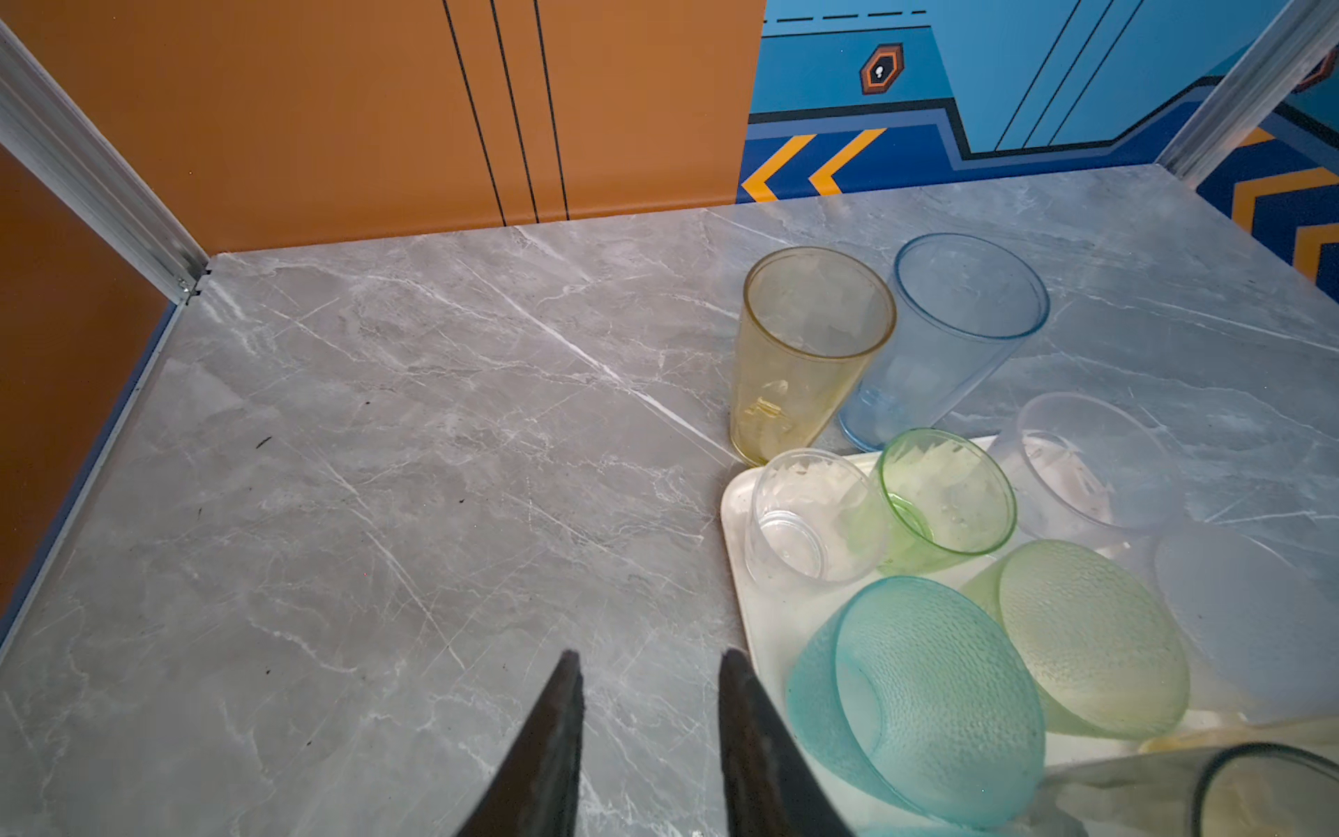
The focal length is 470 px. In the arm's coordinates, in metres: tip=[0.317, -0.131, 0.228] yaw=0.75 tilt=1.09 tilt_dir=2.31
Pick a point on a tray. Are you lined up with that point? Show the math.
Tray: at (783, 620)
Spot straight below the gripper: (639, 741)
Error right in the picture ≈ 0.092 m
Error up in the picture ≈ 0.059 m
Picture right, in the arm's axes = (cos(yaw), sin(yaw)) = (cos(0.75), sin(0.75)) = (0.732, 0.682)
Picture up, in the arm's axes = (-sin(yaw), cos(yaw)) = (-0.682, 0.732)
Move = error right × picture right + error up × picture up = 0.092 × (0.732, 0.682) + 0.059 × (-0.682, 0.732) = (0.027, 0.106) m
New position = tip + move = (0.317, -0.131) + (0.027, 0.106) = (0.344, -0.025) m
Distance to move = √(0.027² + 0.106²) = 0.109 m
Lined up (within 0.02 m)? 0.109 ≥ 0.02, so no
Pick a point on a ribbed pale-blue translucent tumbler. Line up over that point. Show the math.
Ribbed pale-blue translucent tumbler: at (913, 707)
Spot straight below the gripper: (639, 741)
Error right in the picture ≈ 0.103 m
Error up in the picture ≈ 0.004 m
Picture right, in the arm's axes = (cos(yaw), sin(yaw)) = (cos(0.75), sin(0.75)) = (0.732, 0.682)
Picture up, in the arm's axes = (-sin(yaw), cos(yaw)) = (-0.682, 0.732)
Move = error right × picture right + error up × picture up = 0.103 × (0.732, 0.682) + 0.004 × (-0.682, 0.732) = (0.073, 0.073) m
New position = tip + move = (0.317, -0.131) + (0.073, 0.073) = (0.390, -0.058) m
Distance to move = √(0.073² + 0.073²) = 0.103 m
Already lined up (within 0.02 m)? 0.103 ≥ 0.02, so no
